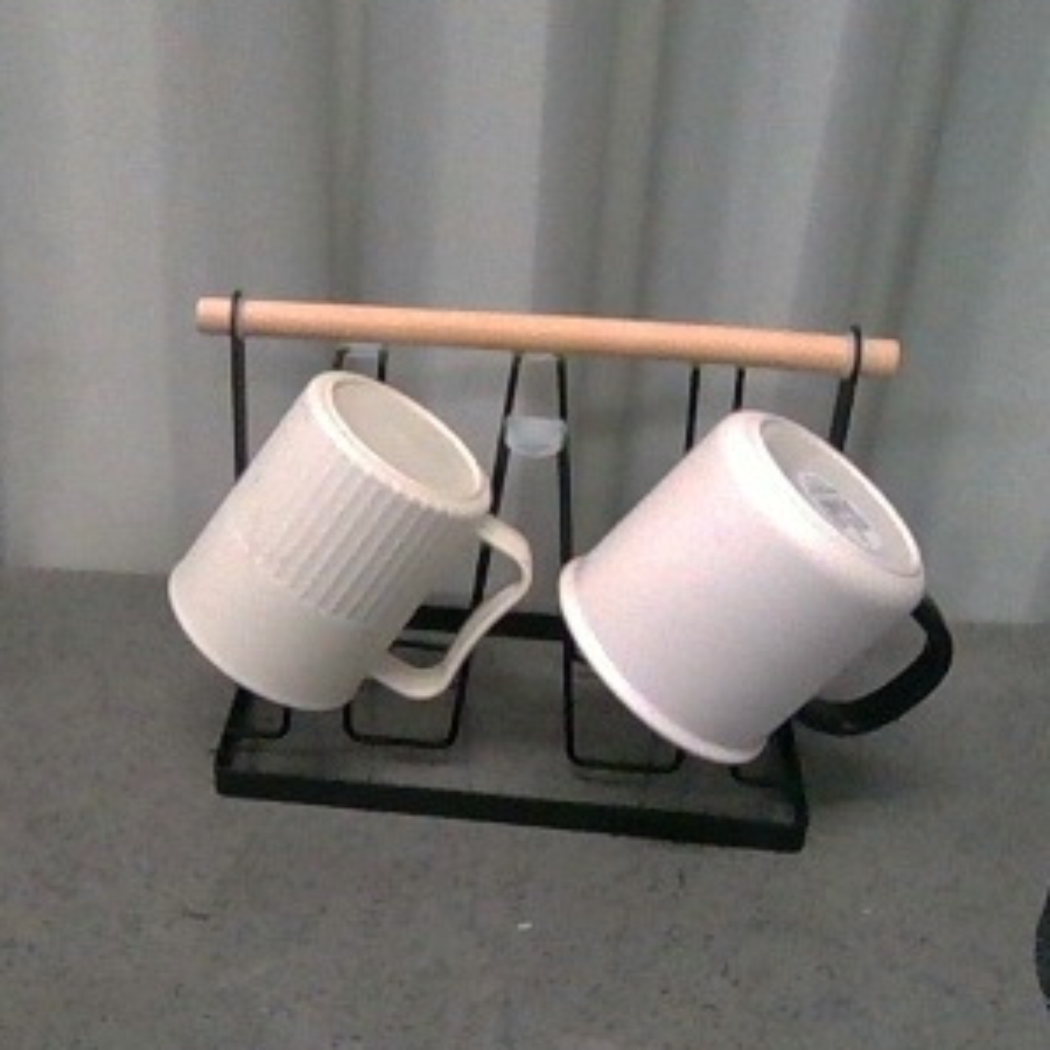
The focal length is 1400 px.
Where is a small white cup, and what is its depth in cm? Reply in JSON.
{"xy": [365, 495], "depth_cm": 45.4}
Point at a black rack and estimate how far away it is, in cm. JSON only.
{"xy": [526, 740], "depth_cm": 57.3}
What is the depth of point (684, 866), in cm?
51.4
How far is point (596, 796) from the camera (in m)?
0.543
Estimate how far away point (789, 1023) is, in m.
0.449
